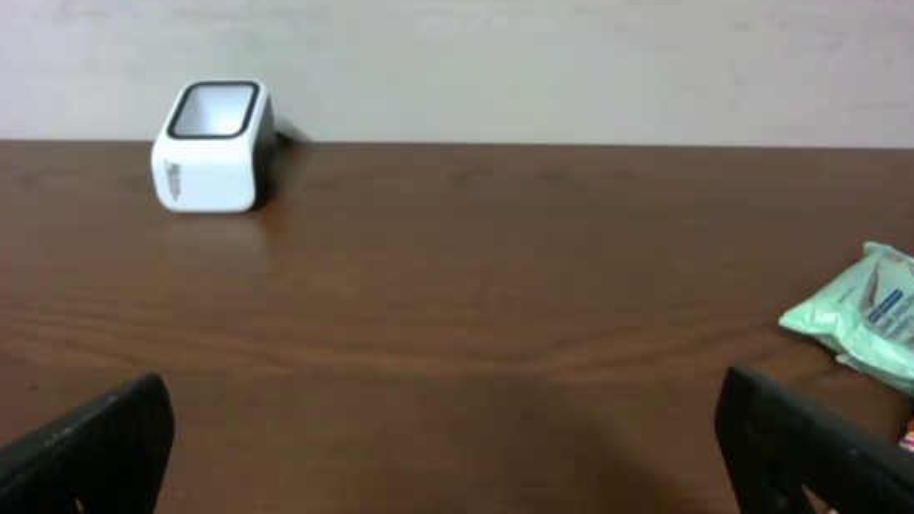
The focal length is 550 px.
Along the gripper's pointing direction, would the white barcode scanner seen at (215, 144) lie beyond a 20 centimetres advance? Yes.
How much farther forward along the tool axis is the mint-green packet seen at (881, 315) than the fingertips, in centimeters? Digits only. 20.7
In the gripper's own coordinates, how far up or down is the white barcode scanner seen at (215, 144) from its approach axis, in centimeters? 5.8 down
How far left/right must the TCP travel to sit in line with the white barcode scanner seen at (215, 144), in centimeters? 18.9 to the left
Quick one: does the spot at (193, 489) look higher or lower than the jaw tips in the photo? Lower.
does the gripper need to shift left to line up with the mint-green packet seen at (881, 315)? No.
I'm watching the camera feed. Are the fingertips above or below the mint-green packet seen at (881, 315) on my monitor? Below.
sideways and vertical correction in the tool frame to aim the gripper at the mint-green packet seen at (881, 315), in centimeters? 27.2 to the right / 11.7 down
